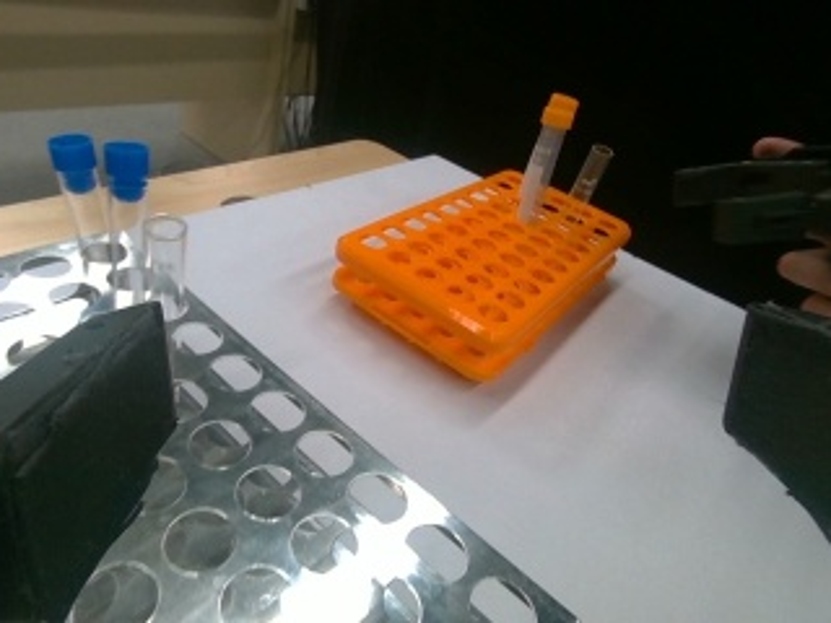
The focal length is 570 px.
**Question:** A list of the two items meant to run from right to left was accidentally written left to right. Which item heads that mistaken list, the blue cap at (71, 146) or the orange-capped tube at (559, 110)?
**Answer:** the blue cap

**Question:** Which of the blue cap at (71, 146) or the orange-capped tube could the wrist camera touch with a shorter straight move?
**Answer:** the blue cap

**Question:** Which direction would be a mistaken instruction for sliding from the orange-capped tube over to the blue cap at (71, 146) in this image, left or right?
**Answer:** right

**Question:** If the true camera distance of the blue cap at (71, 146) were mistakenly recorded as the distance of the orange-capped tube, would the recorded value for the orange-capped tube be too low or too high?
**Answer:** too low

